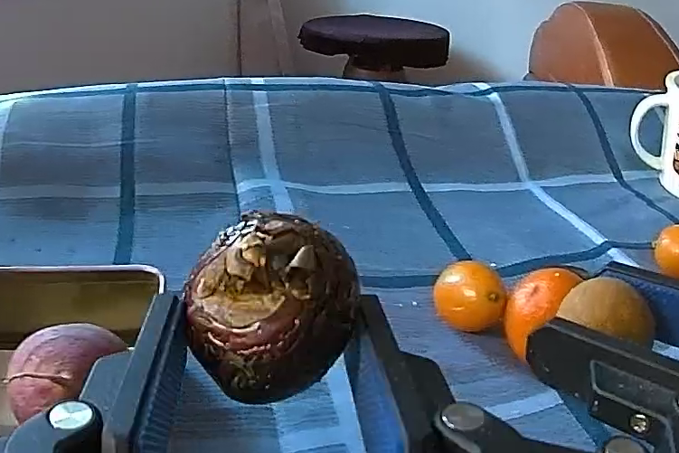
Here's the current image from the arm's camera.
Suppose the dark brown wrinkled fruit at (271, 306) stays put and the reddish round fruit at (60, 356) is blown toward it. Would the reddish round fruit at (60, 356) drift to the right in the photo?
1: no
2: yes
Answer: 2
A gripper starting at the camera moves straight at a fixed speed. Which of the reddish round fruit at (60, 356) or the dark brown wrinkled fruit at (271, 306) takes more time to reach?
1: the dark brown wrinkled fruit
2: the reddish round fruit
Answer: 2
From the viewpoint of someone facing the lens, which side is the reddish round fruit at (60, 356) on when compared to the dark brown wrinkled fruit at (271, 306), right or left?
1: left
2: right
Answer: 2
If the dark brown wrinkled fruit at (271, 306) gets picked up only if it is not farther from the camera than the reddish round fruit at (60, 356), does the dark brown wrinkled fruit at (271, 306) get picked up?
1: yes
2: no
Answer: 1
